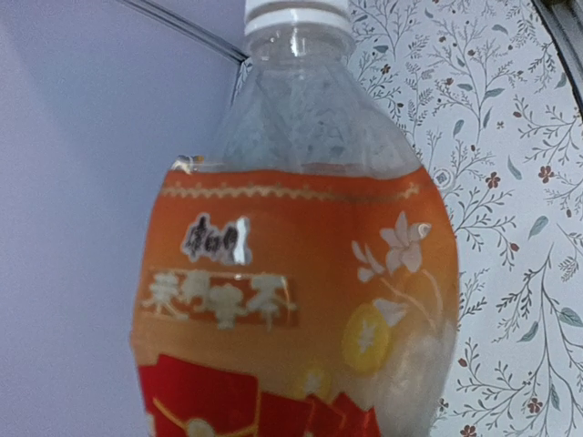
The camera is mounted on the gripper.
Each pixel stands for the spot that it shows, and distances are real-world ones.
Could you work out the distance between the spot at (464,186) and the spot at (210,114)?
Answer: The segment joining the spot at (464,186) and the spot at (210,114) has a length of 25.7 in.
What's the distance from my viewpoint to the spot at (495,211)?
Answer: The z-distance from the camera to the spot at (495,211) is 11.2 in.
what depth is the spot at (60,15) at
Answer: The camera's distance to the spot at (60,15) comes out to 19.2 in.
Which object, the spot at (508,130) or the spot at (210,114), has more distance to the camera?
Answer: Of the spot at (508,130) and the spot at (210,114), the one farther from the camera is the spot at (210,114).
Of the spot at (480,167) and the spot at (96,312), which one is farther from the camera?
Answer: In this photo, of the spot at (96,312) and the spot at (480,167), the more distant one is the spot at (96,312).
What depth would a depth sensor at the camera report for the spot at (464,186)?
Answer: The spot at (464,186) lies at roughly 12.5 in from the camera.
